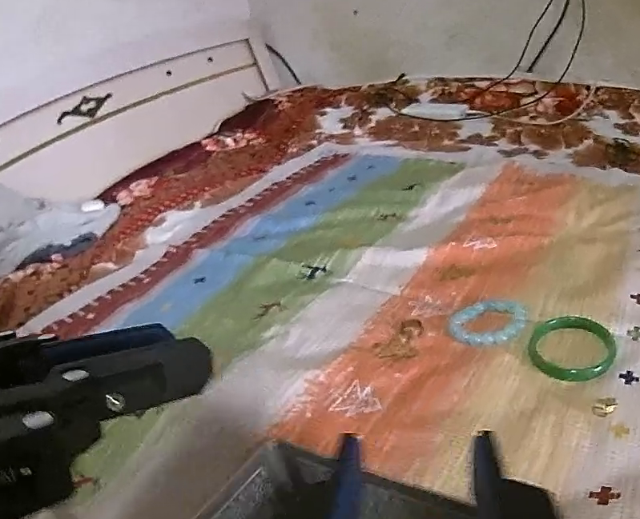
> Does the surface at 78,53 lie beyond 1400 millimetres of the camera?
no
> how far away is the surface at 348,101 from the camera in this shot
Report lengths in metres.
about 1.188 metres
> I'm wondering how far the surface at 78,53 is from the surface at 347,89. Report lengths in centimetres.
about 68.8 centimetres
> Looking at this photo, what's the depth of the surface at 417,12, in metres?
about 1.110 metres
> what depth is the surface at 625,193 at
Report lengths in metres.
about 0.607 metres
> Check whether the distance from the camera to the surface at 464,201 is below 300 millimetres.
no
